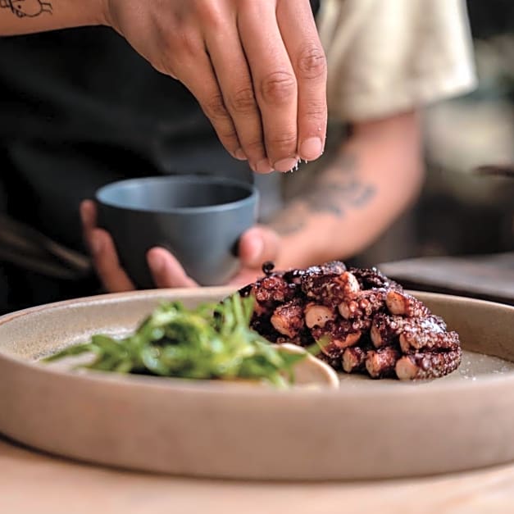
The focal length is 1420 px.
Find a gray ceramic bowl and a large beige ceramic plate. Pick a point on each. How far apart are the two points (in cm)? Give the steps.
Gray ceramic bowl: at (178, 223), depth ≈ 87.7 cm
Large beige ceramic plate: at (281, 419), depth ≈ 59.1 cm
Difference across the image ≈ 10.7 cm
Depth difference = 87.7 - 59.1 = 28.6 cm
Distance = √(difference across the image² + depth difference²) = √(10.7² + 28.6²) = 30.5 cm
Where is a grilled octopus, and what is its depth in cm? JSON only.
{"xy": [354, 321], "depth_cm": 74.2}
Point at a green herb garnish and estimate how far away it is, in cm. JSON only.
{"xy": [193, 345], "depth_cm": 63.8}
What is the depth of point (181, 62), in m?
0.762
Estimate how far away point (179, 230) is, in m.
0.880
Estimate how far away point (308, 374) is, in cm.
67.1
